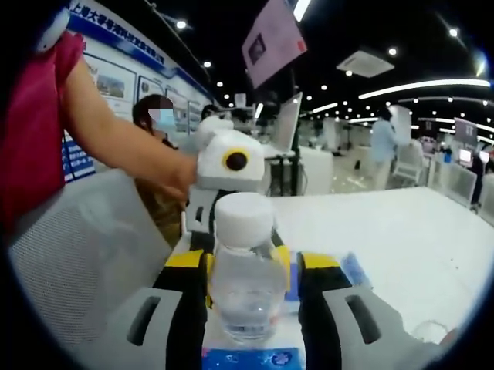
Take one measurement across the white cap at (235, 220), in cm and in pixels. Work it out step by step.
Physical size ≈ 3.1 cm
Edges: (215, 220), (274, 220)
Size in the image = 274 - 215 = 59 px
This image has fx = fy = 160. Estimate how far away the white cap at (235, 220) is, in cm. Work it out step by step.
Depth = focal length × physical size / size in the image = 160 × 3.1 / 59 = 8.4 cm
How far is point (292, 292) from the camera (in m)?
0.180
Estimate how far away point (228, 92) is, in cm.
436.5
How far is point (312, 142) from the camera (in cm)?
471.8
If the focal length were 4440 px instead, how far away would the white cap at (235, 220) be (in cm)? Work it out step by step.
Depth = focal length × physical size / size in the image = 4440 × 3.1 / 59 = 233.3 cm
